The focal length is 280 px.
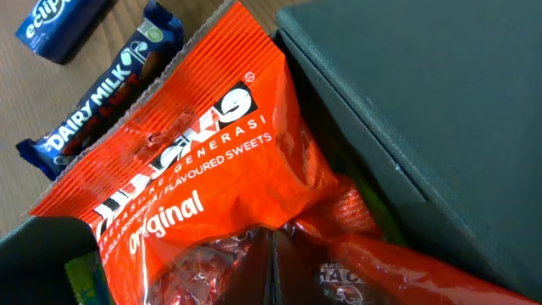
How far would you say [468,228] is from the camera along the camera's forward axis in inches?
2.91

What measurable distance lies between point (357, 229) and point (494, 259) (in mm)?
40

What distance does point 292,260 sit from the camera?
7.0 centimetres

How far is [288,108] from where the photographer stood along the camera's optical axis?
0.098 metres

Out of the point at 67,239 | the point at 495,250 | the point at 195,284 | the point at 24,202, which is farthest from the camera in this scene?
the point at 24,202

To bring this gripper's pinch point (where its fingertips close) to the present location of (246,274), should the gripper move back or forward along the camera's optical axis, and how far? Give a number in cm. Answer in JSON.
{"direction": "back", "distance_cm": 3.1}

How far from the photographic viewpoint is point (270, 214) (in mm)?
94

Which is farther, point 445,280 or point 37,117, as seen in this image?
point 37,117

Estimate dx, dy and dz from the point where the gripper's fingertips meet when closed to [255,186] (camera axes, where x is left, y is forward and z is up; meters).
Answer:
(0.004, 0.000, 0.023)

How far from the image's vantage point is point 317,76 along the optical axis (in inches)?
3.94

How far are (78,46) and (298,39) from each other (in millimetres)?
228

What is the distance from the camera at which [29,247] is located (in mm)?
126

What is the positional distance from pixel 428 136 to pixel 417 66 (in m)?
0.029

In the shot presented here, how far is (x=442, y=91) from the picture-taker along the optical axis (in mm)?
94

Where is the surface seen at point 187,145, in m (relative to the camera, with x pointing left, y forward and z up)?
(0.031, 0.105, 0.002)

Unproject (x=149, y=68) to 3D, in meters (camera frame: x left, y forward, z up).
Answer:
(0.084, 0.193, 0.059)

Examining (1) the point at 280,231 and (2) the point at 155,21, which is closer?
(1) the point at 280,231

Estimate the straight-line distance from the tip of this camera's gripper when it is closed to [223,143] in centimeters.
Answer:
4.1

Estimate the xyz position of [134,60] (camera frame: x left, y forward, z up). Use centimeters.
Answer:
(9.1, 18.6, 6.2)

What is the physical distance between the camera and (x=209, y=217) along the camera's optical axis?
0.093 metres

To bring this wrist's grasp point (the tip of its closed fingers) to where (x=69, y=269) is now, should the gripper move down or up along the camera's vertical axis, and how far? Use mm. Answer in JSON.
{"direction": "down", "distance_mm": 36}

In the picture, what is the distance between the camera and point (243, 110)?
101mm

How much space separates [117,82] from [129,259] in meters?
0.132

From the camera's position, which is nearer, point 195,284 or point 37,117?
point 195,284

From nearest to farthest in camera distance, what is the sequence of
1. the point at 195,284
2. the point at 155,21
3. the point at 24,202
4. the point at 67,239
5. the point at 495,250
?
1. the point at 495,250
2. the point at 195,284
3. the point at 67,239
4. the point at 155,21
5. the point at 24,202

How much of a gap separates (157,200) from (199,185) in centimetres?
1.8

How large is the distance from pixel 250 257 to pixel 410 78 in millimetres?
79
